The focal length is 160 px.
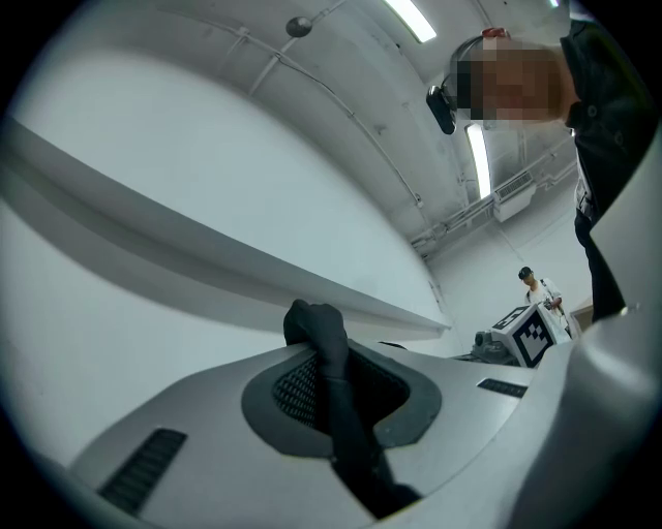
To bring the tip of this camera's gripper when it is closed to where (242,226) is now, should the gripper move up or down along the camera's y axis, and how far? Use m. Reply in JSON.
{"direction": "up", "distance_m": 0.141}

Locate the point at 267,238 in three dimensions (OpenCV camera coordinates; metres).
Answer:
(-0.163, -0.065, 0.376)

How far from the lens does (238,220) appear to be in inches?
13.10

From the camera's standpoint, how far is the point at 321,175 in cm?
95.2

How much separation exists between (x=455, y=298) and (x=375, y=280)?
308.2cm

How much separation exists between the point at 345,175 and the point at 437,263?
2799mm

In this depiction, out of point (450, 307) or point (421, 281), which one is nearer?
point (421, 281)

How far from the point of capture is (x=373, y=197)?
2.01 m

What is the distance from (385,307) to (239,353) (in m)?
0.66

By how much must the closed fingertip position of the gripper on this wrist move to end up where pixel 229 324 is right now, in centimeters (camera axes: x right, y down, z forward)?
(-27.2, 10.4, 23.4)

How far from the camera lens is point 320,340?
0.307ft

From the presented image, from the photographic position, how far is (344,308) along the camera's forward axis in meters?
0.71

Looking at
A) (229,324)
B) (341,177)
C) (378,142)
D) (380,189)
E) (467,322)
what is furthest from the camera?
(467,322)

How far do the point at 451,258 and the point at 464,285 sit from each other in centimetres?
64.3

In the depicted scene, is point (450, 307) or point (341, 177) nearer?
point (341, 177)

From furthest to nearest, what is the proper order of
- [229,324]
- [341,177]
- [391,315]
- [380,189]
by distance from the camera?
[380,189] > [341,177] > [391,315] > [229,324]

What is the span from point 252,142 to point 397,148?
5.850 ft

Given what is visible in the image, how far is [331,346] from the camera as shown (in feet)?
0.30

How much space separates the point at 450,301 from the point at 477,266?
3.114 ft

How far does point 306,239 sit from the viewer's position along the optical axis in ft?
1.62

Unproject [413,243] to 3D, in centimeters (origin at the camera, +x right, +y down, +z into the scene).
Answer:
(155.2, -39.1, 277.0)

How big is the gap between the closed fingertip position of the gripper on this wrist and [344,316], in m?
0.61

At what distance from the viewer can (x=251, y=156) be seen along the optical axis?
497 mm

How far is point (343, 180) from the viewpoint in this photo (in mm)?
1340

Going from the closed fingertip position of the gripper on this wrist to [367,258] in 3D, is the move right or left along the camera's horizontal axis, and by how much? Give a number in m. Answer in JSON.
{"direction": "right", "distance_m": 0.176}

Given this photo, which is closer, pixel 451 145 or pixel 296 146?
pixel 296 146

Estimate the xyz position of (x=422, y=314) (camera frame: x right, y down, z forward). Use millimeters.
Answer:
(710, 400, 1091)
